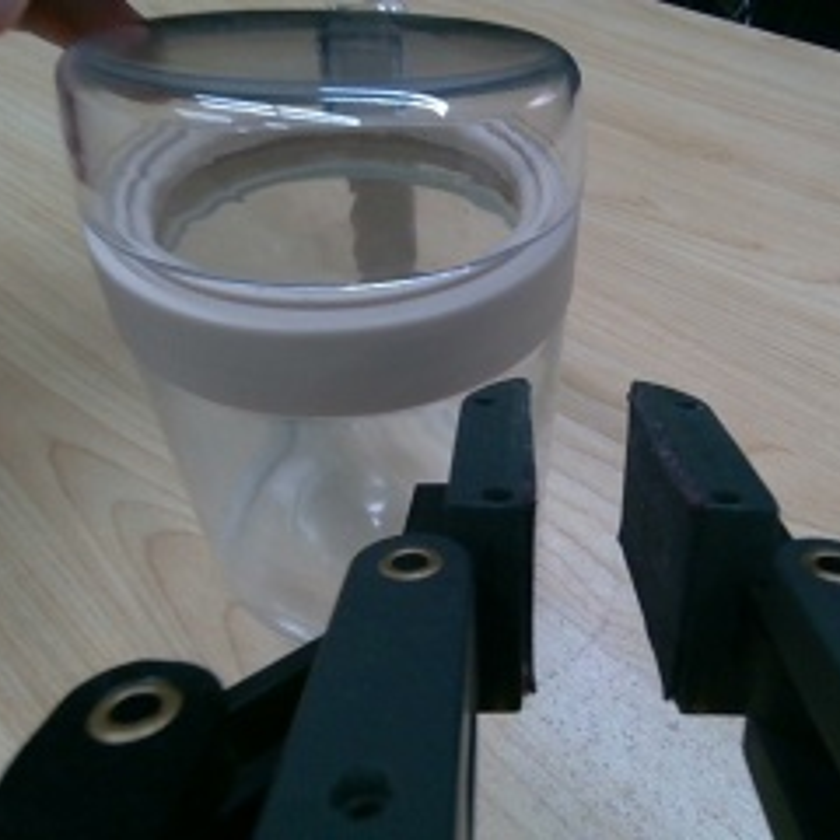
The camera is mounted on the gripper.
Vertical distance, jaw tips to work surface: 71 mm.
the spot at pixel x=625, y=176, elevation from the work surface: 0 mm.
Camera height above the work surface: 155 mm.
